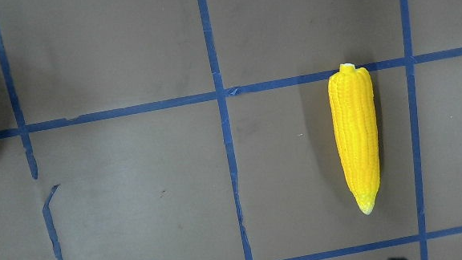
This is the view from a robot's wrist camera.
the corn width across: 47 mm
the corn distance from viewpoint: 423 mm
